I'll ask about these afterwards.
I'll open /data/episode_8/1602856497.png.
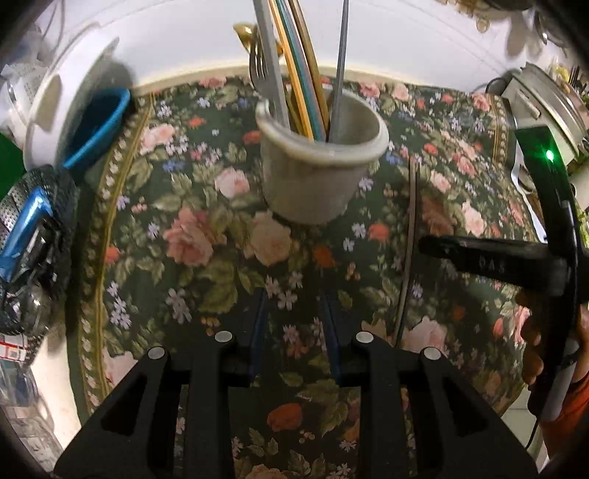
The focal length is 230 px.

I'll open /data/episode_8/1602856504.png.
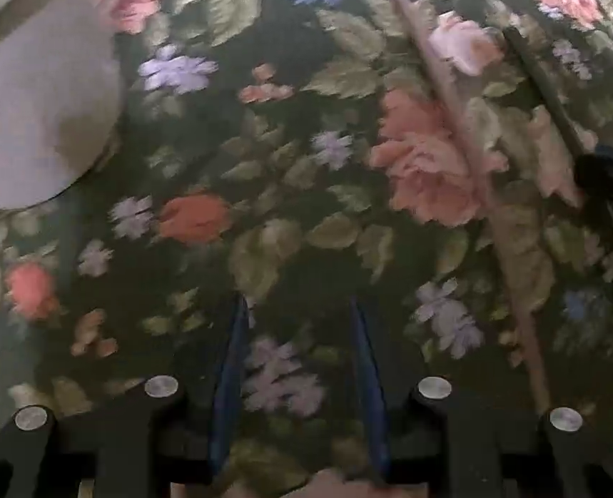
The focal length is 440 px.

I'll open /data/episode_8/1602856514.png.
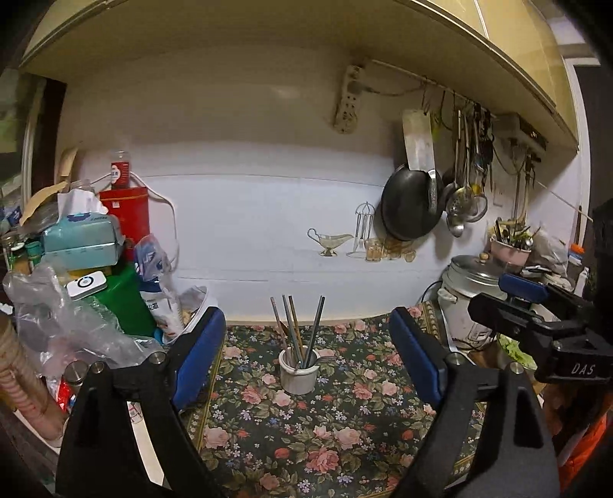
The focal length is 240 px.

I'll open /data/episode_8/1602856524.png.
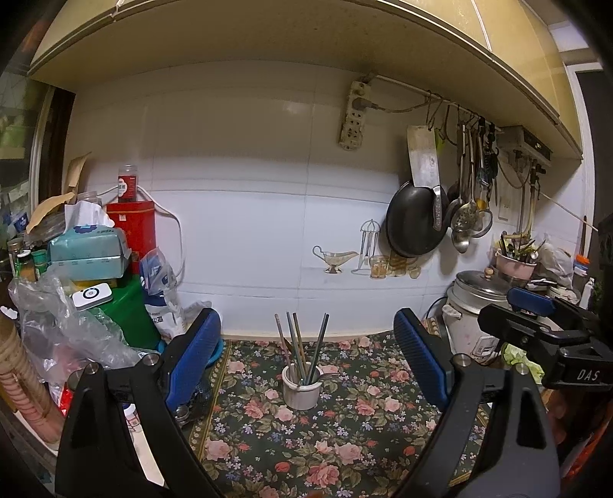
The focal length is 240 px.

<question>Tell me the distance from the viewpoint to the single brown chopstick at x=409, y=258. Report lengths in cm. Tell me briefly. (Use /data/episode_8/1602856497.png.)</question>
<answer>Somewhere near 20 cm.</answer>
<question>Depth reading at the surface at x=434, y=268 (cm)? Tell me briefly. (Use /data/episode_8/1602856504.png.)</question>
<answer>Approximately 15 cm.</answer>
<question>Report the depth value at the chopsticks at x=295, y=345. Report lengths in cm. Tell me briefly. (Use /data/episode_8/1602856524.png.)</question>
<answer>It's 52 cm away.</answer>
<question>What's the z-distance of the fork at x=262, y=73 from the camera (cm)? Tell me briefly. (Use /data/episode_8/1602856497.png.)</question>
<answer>It's 13 cm away.</answer>
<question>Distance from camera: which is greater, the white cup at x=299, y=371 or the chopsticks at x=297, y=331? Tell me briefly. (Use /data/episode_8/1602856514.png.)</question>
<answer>The chopsticks is the more distant one.</answer>
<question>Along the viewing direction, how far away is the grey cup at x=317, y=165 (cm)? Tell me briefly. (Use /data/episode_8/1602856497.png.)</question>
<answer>Estimated at 13 cm.</answer>
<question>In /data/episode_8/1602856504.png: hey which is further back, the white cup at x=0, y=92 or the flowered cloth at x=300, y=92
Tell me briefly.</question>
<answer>the flowered cloth</answer>
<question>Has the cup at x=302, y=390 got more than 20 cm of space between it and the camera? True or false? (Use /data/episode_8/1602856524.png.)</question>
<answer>true</answer>
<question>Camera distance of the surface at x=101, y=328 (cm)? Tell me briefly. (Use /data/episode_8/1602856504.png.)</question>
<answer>Around 13 cm.</answer>
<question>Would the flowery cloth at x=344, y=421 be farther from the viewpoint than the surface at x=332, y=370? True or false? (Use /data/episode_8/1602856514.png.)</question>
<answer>false</answer>
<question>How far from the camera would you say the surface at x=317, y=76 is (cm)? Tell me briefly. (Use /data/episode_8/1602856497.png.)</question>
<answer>The surface at x=317, y=76 sits about 14 cm away.</answer>
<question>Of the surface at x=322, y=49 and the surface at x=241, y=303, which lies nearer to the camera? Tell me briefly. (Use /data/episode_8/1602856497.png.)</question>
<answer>The surface at x=241, y=303 is closer to the camera.</answer>
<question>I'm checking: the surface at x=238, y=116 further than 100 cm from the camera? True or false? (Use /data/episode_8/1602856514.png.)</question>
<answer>false</answer>
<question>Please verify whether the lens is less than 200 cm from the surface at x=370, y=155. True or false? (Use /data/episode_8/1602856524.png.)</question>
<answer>true</answer>
